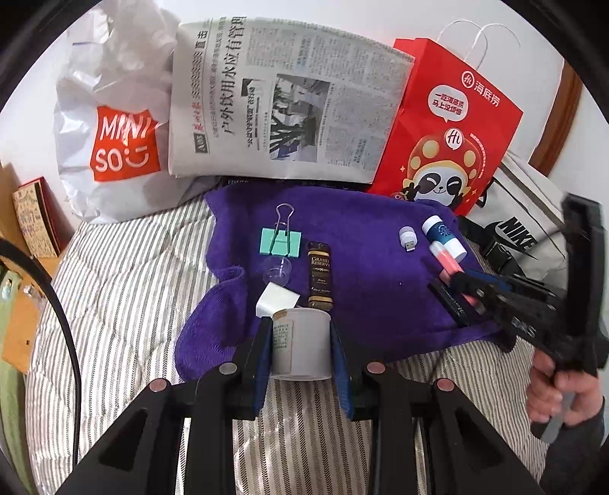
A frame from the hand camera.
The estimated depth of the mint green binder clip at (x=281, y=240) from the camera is 243mm.
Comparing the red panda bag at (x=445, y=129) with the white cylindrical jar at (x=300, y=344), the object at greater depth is the red panda bag.
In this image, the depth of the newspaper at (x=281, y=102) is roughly 212mm.
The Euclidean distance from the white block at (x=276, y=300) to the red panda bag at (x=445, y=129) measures 317mm.
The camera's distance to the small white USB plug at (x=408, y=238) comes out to 283mm.
